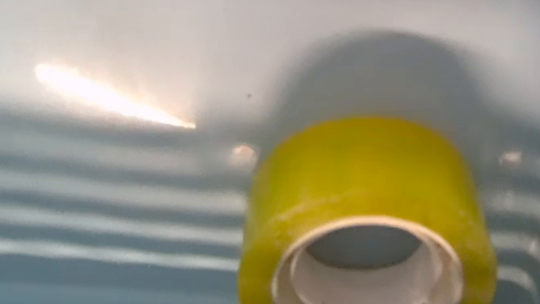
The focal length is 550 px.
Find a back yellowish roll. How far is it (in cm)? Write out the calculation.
Position in the image: (357, 170)
Opposite edges: (244, 241), (490, 241)
Size in pixels = 490 - 244 = 246 px
Physical size ≈ 4.2 cm
Distance = focal length × physical size / size in pixels = 550 × 4.2 / 246 = 9.4 cm
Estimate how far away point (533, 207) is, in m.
0.11
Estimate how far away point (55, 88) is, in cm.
10.0
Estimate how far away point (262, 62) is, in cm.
9.7
